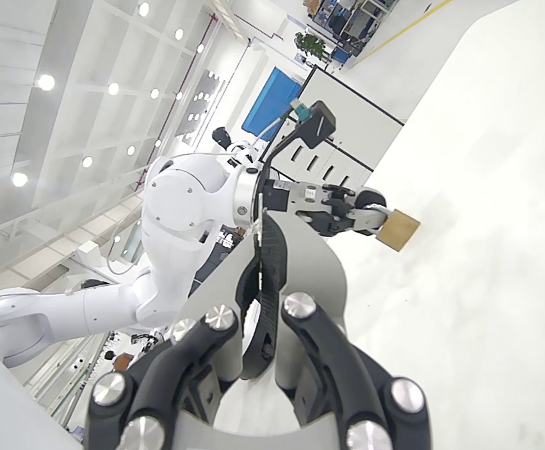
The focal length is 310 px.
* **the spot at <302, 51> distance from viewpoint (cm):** 625.1
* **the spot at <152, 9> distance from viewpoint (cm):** 453.9
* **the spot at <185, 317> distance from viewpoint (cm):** 8.4
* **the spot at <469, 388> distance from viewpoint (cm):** 22.6
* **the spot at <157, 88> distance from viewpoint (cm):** 559.9
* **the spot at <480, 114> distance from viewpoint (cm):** 39.1
